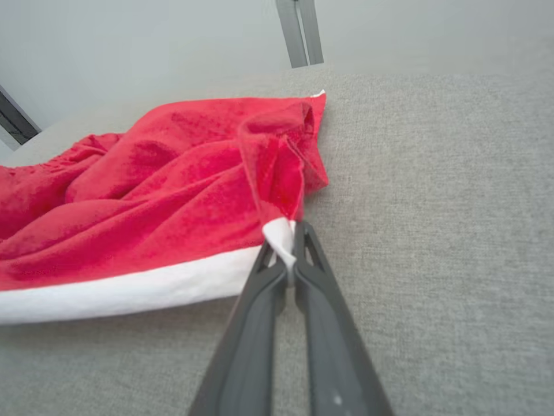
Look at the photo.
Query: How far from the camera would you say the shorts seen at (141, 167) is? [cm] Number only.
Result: 18
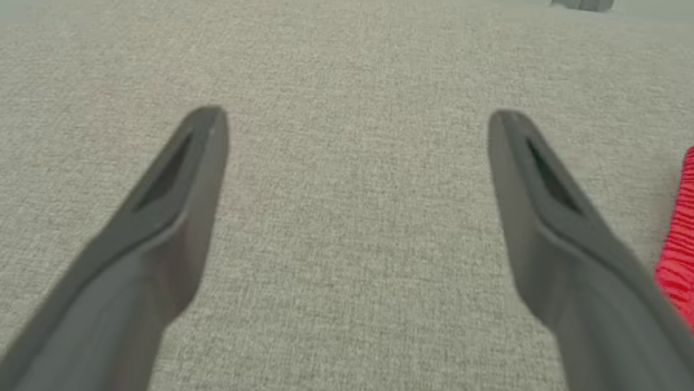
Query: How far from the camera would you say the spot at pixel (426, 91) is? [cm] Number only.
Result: 34
